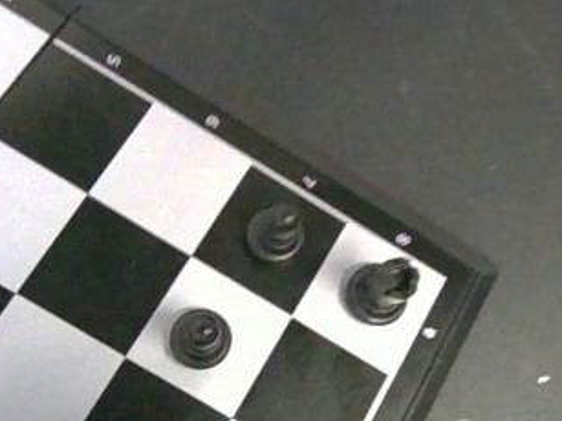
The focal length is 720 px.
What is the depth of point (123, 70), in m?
0.198
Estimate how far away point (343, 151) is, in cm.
22.6
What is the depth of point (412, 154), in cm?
23.2
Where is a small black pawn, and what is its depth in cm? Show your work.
Pixel: (200, 335)
Edges: (171, 338), (229, 338)
Span in the image = 229 - 171 = 58 px
True span ≈ 1.5 cm
Depth = focal length * true span / span in the image = 720 * 1.5 / 58 = 18.6 cm
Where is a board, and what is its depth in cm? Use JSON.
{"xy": [8, 202], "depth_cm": 18.4}
